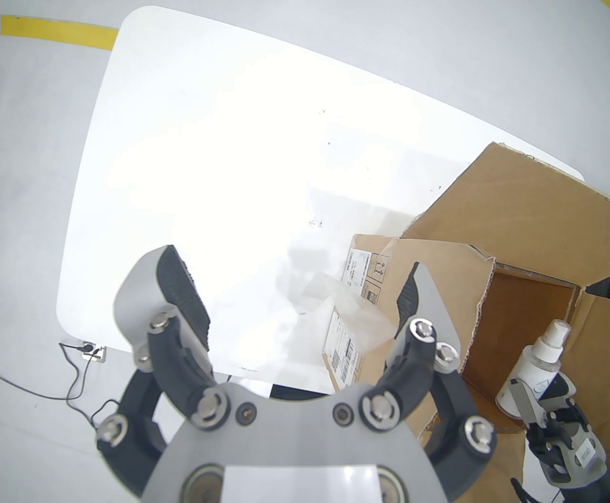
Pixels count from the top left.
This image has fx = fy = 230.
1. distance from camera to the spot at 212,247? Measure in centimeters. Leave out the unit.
39.1
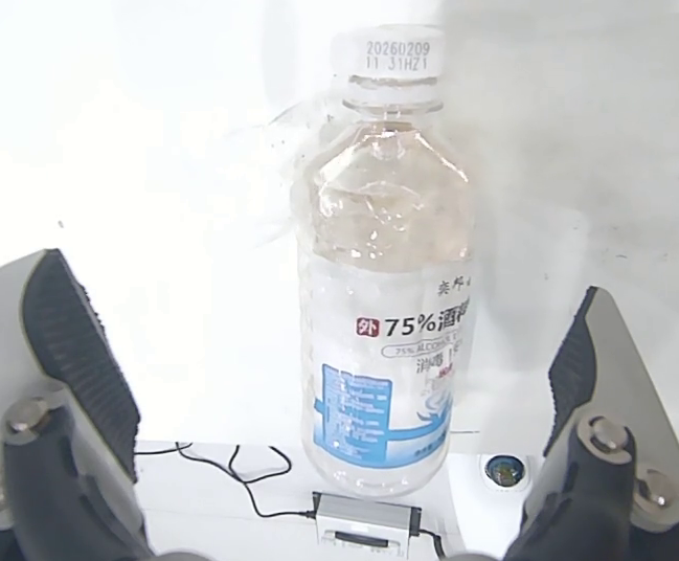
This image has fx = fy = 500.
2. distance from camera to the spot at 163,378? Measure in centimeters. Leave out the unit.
29.3
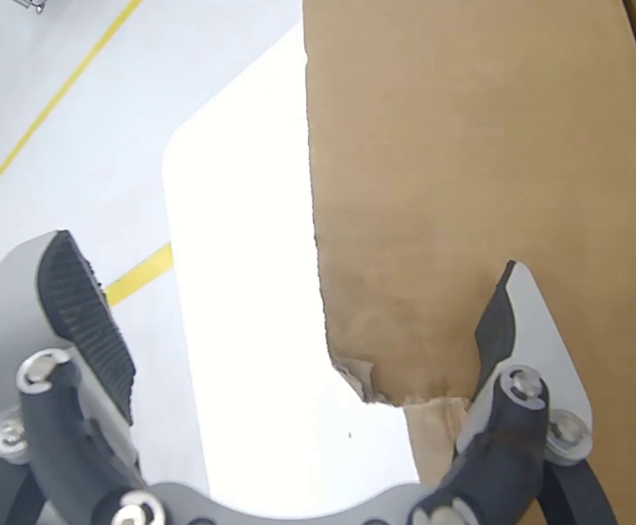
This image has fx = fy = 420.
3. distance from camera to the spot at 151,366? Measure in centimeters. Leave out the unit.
144.8
